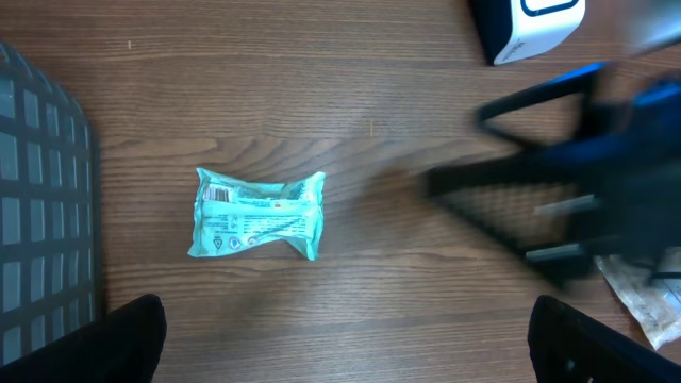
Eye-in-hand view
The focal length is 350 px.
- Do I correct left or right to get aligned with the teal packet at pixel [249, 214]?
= left
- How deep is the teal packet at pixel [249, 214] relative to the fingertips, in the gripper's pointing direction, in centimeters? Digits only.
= 20.7
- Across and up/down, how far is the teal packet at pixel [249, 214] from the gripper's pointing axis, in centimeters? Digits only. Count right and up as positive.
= -8.6, -8.6
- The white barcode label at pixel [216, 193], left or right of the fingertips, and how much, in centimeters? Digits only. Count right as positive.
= -11.7
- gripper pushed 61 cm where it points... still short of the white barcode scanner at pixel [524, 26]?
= no
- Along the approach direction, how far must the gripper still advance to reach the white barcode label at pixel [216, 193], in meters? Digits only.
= 0.217
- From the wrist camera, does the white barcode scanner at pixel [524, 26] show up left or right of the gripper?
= right
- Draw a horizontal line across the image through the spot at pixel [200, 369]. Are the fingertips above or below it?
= above
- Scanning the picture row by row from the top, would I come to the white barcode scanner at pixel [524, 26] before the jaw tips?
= yes
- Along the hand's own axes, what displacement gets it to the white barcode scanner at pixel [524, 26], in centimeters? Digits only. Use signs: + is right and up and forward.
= 18.4, 7.1, 31.5
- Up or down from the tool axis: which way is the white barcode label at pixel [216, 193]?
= down
